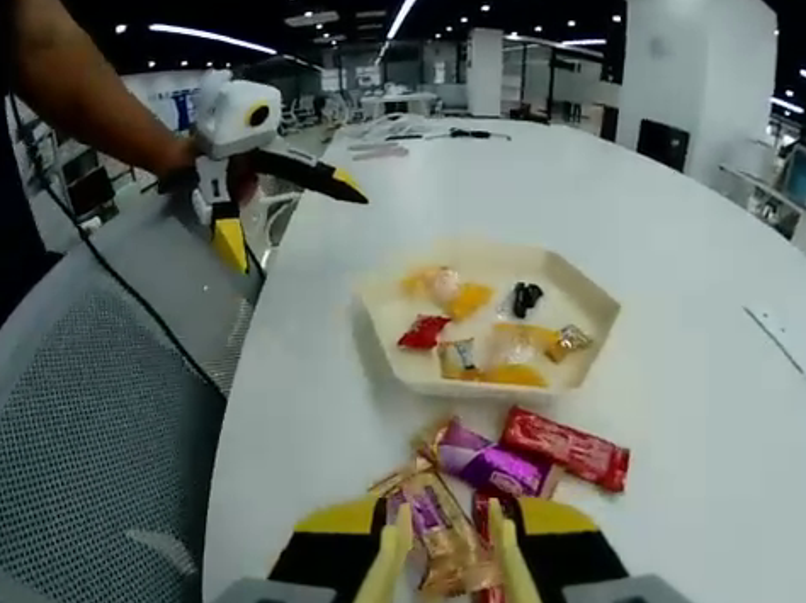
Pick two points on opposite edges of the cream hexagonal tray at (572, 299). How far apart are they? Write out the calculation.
Physical span: about 20.7 cm
Edges: (370, 315), (613, 324)
Span in the image = sqrt((613 - 370)^2 + (324 - 315)^2) = 243 px
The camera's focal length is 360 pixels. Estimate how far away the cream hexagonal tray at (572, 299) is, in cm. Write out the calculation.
Depth = focal length * physical span / span in the image = 360 * 20.7 / 243 = 30.7 cm
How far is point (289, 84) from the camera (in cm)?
479.4
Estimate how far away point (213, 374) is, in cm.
26.1
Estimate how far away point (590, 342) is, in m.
0.280
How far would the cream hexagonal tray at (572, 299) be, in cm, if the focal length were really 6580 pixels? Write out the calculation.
Depth = focal length * physical span / span in the image = 6580 * 20.7 / 243 = 560.5 cm
